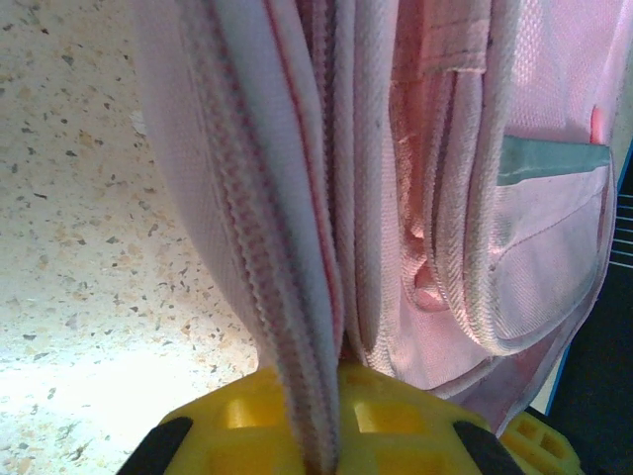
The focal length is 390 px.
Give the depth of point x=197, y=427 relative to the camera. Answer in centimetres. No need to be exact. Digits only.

6

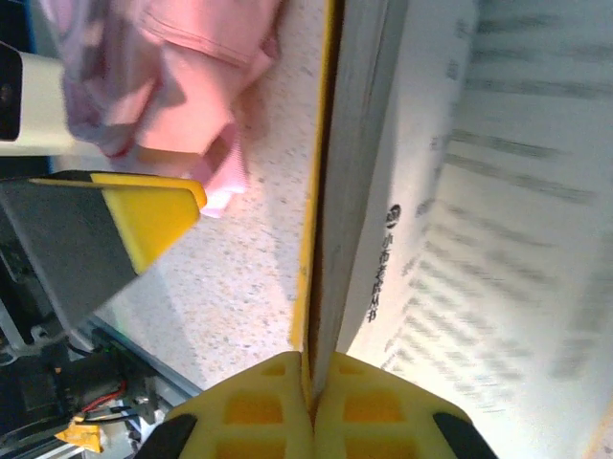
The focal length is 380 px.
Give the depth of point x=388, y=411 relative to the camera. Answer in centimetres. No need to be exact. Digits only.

7

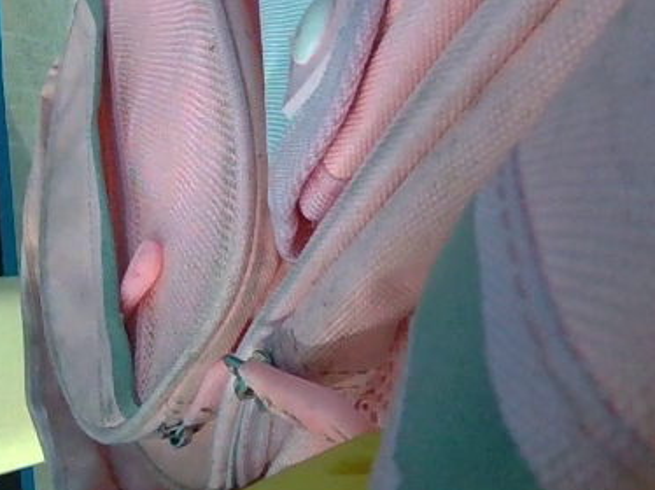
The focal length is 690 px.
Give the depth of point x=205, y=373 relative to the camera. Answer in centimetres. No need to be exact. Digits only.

19

